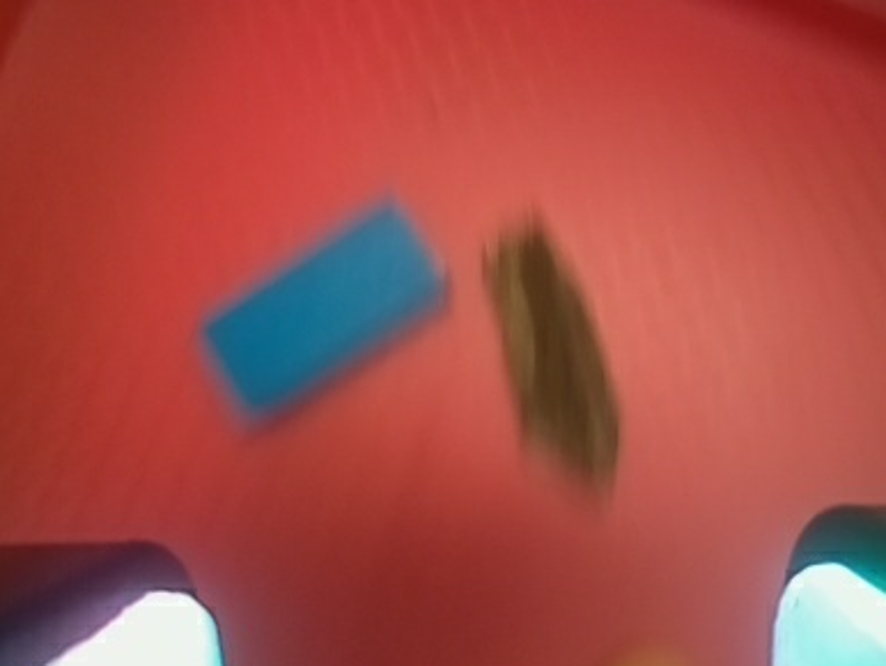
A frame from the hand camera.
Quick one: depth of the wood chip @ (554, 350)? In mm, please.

roughly 195 mm

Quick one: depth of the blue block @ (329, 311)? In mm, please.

roughly 193 mm

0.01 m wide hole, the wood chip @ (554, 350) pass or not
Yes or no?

no

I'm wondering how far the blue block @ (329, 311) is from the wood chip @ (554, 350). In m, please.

roughly 0.058 m

